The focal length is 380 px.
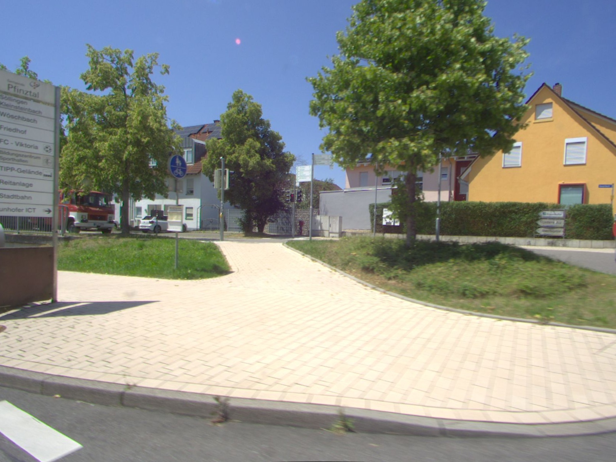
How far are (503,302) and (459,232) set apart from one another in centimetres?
1684

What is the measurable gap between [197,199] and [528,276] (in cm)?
3447

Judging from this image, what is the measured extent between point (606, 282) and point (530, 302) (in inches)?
93.6

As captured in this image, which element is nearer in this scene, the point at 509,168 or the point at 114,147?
the point at 114,147

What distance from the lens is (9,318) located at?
5.89 metres

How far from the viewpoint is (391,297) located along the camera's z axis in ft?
23.5

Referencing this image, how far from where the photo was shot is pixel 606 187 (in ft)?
61.3

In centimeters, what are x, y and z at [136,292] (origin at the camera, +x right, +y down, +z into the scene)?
(-339, 118, 758)

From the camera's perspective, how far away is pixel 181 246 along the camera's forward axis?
13776 millimetres

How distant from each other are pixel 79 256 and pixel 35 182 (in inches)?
312

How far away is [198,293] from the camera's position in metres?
7.45

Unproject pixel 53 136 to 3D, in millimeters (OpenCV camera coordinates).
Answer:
(-4302, -1536, 6570)

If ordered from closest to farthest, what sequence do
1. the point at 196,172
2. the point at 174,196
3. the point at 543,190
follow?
1. the point at 543,190
2. the point at 196,172
3. the point at 174,196

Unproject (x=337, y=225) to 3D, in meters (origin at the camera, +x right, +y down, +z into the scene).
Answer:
(2.07, -0.33, 25.99)

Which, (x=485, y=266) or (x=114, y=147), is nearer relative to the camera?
(x=485, y=266)

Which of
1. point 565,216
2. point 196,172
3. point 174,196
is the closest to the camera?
point 565,216

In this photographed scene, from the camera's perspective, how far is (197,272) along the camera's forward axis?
9745mm

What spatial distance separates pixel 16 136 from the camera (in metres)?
6.17

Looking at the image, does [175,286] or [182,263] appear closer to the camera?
[175,286]

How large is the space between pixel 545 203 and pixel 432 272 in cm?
2029

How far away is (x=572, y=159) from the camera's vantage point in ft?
75.4

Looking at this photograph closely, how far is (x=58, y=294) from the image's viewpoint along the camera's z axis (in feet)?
23.9

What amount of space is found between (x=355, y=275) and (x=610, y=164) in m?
21.2
